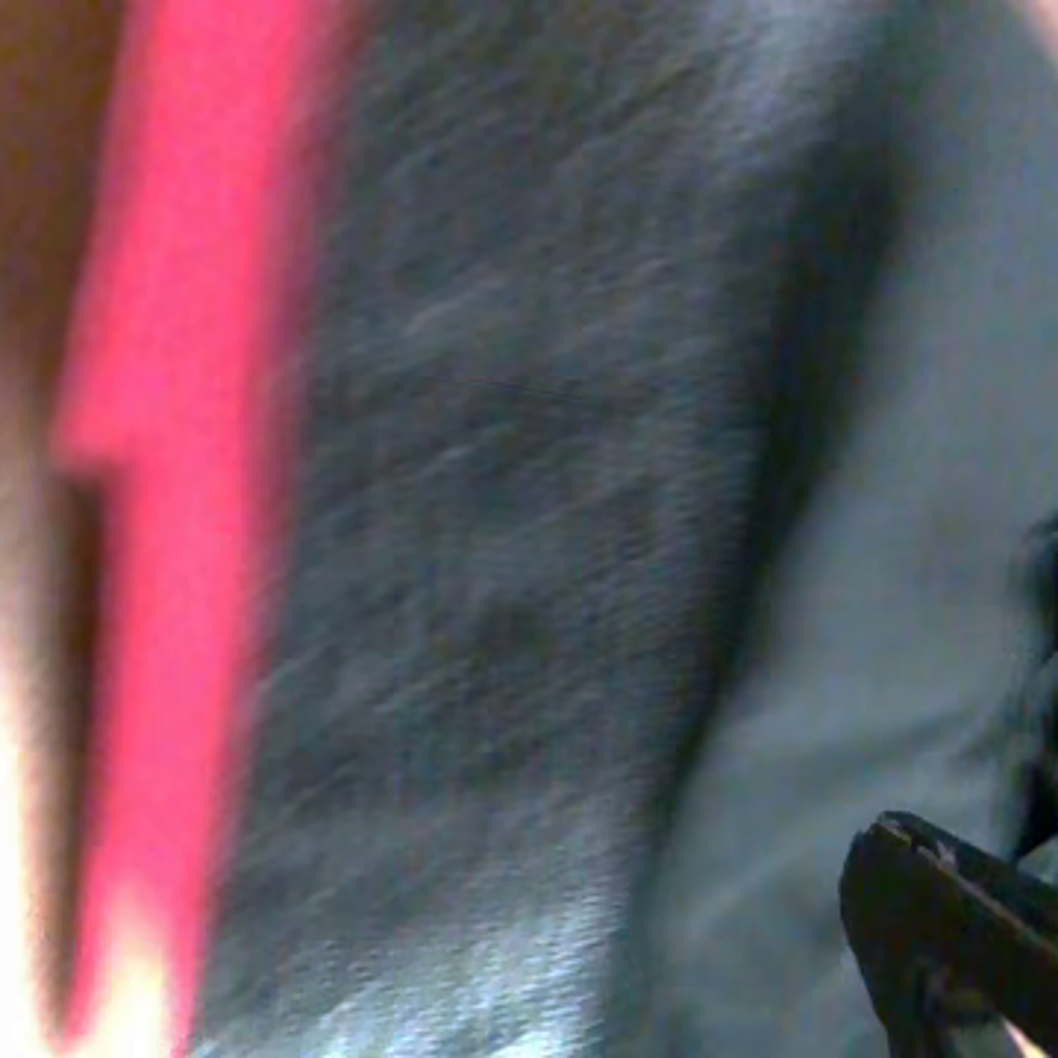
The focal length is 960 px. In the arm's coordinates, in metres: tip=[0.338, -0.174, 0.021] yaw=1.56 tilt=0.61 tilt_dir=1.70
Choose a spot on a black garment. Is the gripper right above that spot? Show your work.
Black garment: pixel (756, 327)
Going straight down, the gripper lands at: (248, 720)
Gap right in the image ≈ 0.088 m
Gap up in the image ≈ 0.042 m
Image right, in the arm's axes = (cos(yaw), sin(yaw)) = (cos(1.56), sin(1.56)) = (0.011, 1.000)
Image up, in the arm's axes = (-sin(yaw), cos(yaw)) = (-1.000, 0.011)
Move = gap right · image right + gap up · image up = 0.088 · (0.011, 1.000) + 0.042 · (-1.000, 0.011) = (-0.041, 0.088) m
Goal = tip + move = (0.338, -0.174) + (-0.041, 0.088) = (0.297, -0.086) m
Distance to move = √((-0.041)² + 0.088²) = 0.097 m
Lined up (within 0.02 m)? 0.097 ≥ 0.02, so no
